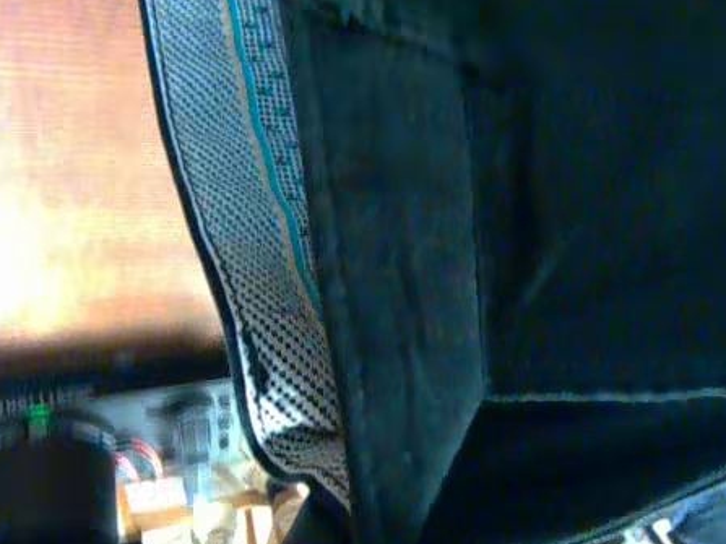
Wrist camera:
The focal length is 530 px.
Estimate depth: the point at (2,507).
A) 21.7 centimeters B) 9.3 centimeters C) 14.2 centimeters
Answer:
A
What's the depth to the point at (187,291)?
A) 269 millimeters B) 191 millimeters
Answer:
A
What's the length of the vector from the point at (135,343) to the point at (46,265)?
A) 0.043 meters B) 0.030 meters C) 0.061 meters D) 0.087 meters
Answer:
C
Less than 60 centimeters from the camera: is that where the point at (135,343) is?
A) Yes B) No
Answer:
A
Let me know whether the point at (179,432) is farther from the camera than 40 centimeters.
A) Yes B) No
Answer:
B
